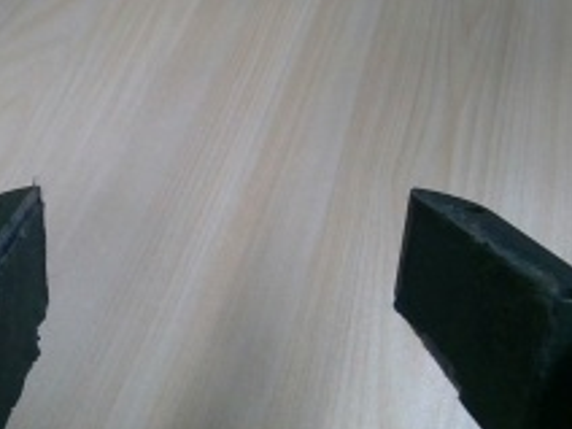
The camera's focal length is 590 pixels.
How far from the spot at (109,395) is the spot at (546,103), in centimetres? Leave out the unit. 20.8
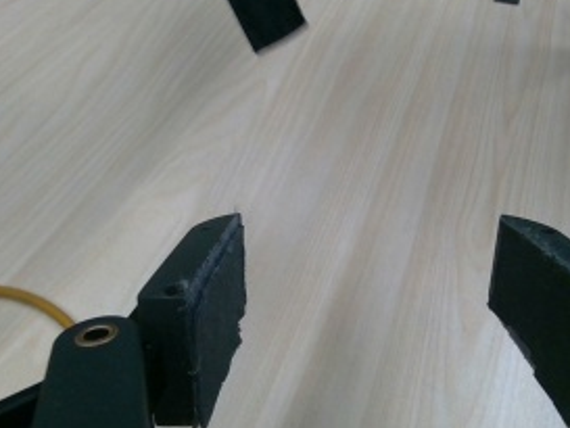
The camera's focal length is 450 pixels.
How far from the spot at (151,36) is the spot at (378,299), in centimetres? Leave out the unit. 28.2
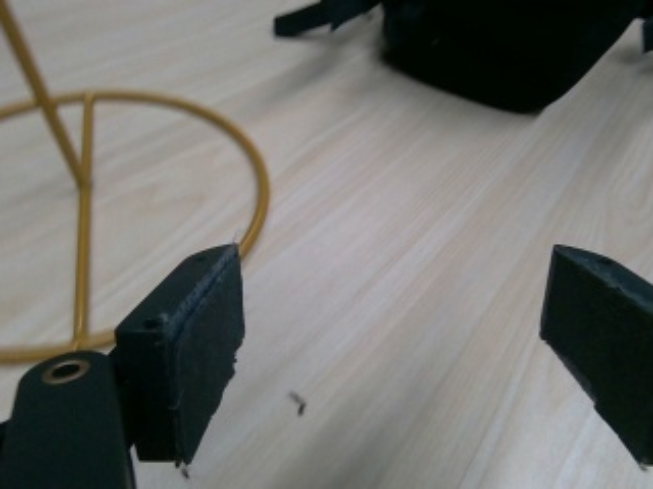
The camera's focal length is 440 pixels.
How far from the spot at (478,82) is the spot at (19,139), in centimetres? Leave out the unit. 26.5
